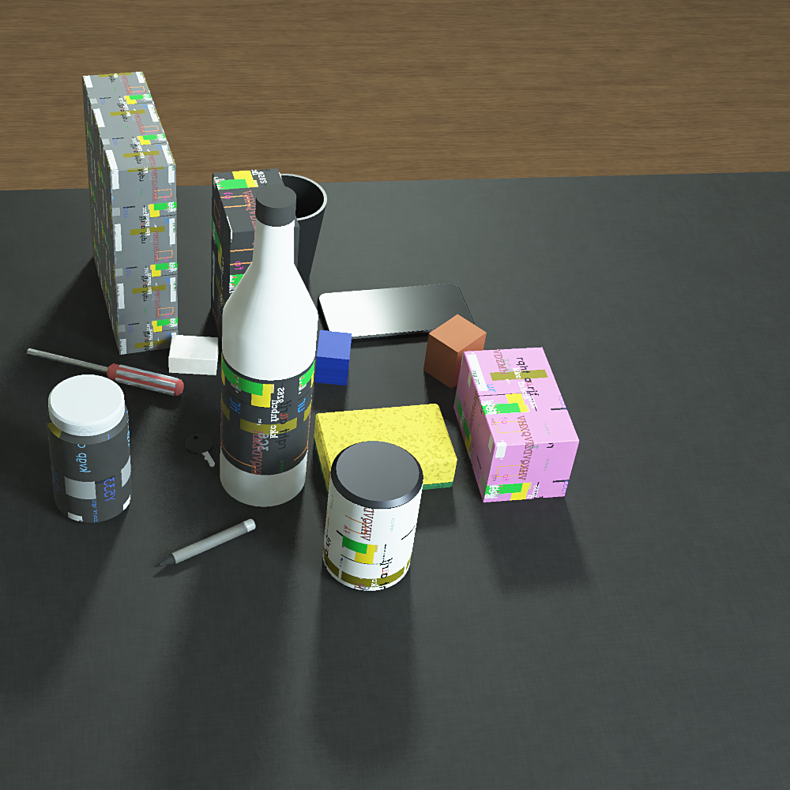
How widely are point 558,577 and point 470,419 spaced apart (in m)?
0.171

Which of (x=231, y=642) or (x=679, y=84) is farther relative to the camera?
(x=679, y=84)

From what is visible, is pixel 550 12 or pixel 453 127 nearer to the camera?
pixel 453 127

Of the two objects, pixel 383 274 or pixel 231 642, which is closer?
pixel 231 642

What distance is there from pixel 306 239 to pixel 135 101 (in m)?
0.218

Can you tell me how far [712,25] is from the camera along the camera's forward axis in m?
3.781

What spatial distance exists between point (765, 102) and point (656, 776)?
2771 millimetres

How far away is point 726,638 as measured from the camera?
114.5 cm

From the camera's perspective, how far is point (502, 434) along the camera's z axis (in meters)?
1.192

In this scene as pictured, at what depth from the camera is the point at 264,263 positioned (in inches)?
41.29

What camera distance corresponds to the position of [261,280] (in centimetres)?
105.8

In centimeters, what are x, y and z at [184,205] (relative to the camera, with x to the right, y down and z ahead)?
(-23.0, -20.8, 151.0)

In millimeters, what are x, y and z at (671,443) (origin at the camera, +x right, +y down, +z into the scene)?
(262, 46, 1310)

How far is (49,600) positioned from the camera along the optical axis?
1.106m

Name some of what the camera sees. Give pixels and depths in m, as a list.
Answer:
- jar (89,448): 1.101 m
- phone (392,311): 1.399 m

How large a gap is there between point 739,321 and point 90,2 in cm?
254.7

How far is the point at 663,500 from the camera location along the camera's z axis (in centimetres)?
125.4

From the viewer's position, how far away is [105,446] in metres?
1.107
